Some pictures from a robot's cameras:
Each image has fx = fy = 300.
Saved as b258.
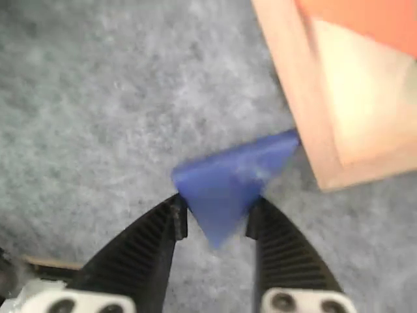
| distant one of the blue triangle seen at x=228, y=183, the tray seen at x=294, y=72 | The blue triangle |
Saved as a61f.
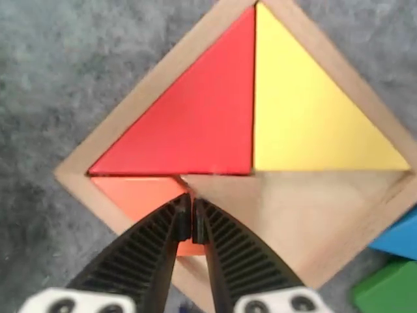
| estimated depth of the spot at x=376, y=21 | 127mm |
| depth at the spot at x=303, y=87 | 123mm |
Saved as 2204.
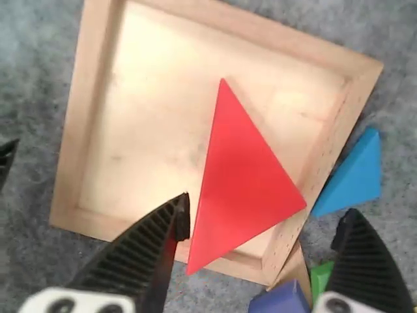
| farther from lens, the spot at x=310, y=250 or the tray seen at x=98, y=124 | The spot at x=310, y=250 |
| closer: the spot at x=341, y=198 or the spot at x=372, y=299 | The spot at x=372, y=299 |
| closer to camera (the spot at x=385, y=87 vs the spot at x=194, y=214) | The spot at x=385, y=87 |
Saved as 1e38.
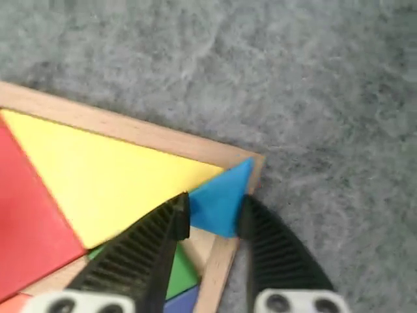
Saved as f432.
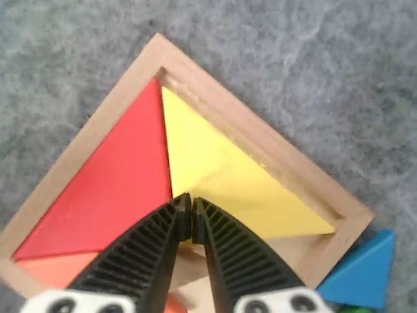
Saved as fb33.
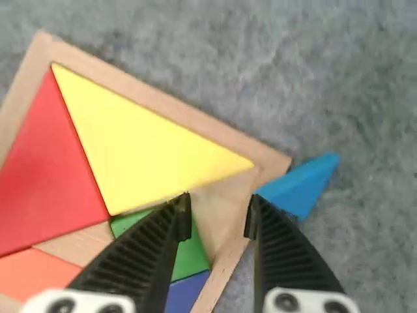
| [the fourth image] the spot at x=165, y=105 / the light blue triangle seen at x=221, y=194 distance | 46mm |
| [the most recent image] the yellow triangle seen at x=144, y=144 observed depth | 139mm |
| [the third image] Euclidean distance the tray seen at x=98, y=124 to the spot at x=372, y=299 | 130mm |
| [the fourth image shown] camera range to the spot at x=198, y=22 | 124mm |
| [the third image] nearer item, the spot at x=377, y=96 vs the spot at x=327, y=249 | The spot at x=377, y=96 |
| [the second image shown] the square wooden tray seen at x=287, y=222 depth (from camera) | 138mm |
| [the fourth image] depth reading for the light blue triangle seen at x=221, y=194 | 126mm |
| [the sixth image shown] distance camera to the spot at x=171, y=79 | 141mm |
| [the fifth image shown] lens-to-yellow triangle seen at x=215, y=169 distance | 127mm |
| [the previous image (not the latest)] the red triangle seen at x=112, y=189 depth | 124mm |
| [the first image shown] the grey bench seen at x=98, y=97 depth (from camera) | 105mm |
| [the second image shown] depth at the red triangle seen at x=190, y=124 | 124mm |
